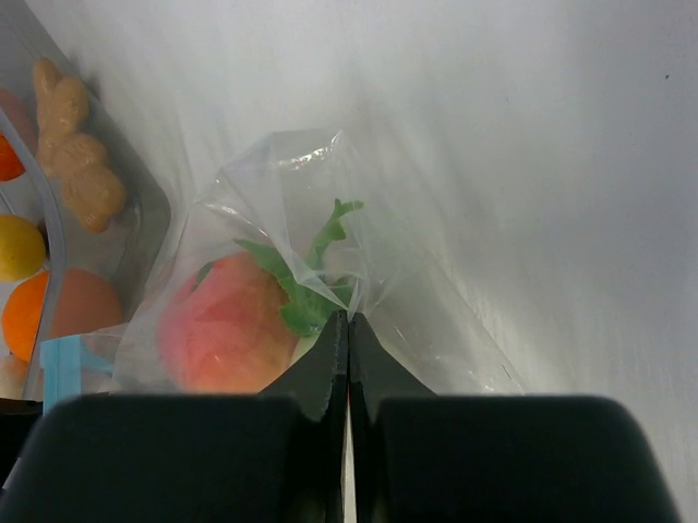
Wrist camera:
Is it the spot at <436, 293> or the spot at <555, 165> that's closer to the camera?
The spot at <555, 165>.

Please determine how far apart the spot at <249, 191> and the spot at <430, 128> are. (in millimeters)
About 103 mm.

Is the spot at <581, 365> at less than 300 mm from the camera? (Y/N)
Y.

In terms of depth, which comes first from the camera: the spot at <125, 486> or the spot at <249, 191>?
The spot at <125, 486>.

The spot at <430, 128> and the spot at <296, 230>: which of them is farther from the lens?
The spot at <296, 230>.

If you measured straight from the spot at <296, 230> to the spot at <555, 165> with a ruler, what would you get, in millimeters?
About 114 mm.

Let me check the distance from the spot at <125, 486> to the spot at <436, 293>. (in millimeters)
About 164 mm.

